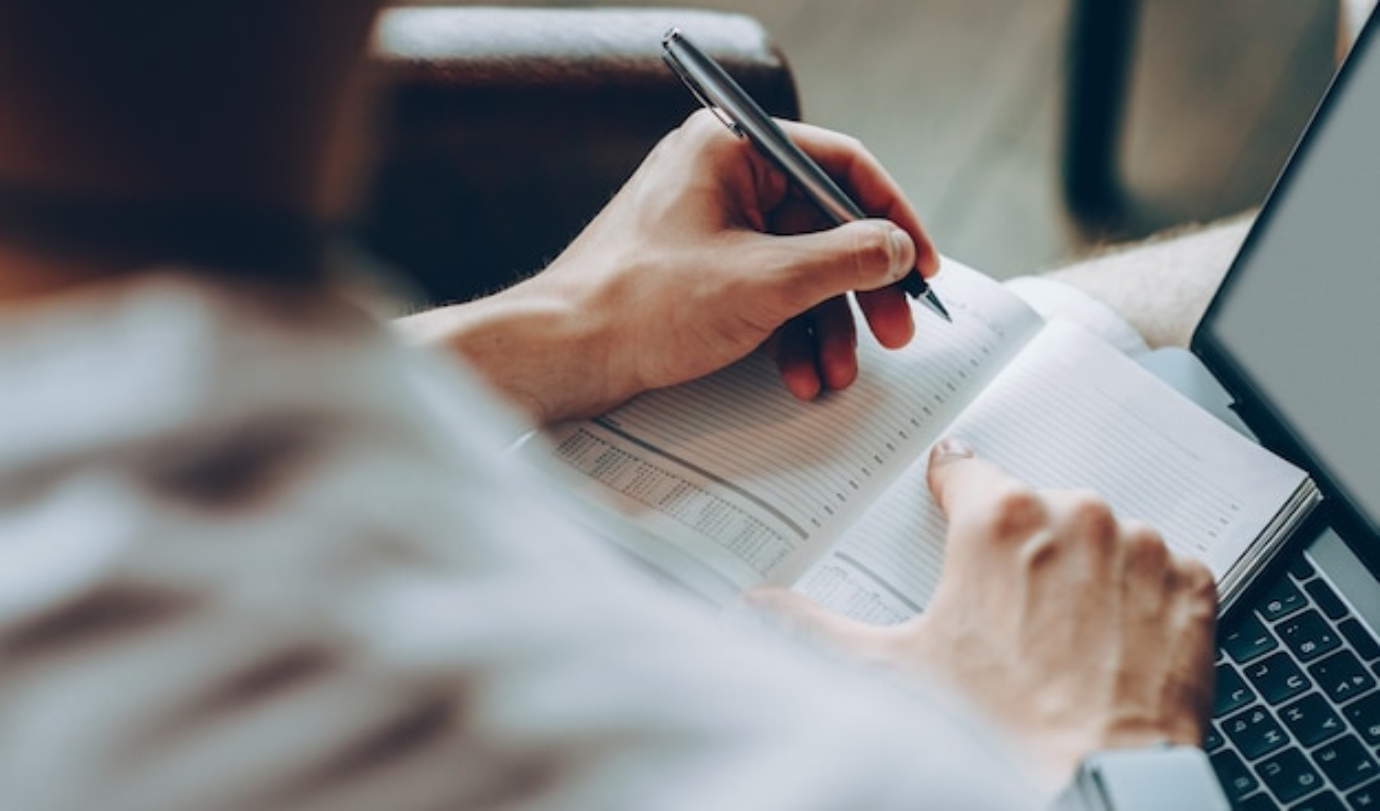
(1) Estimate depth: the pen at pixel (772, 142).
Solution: about 26.3 in
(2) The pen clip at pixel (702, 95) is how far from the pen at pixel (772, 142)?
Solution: about 1.3 in
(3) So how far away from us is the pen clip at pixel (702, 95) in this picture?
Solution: about 26.9 in
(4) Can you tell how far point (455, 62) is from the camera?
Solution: about 30.5 in
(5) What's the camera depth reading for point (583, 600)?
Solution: about 15.8 in
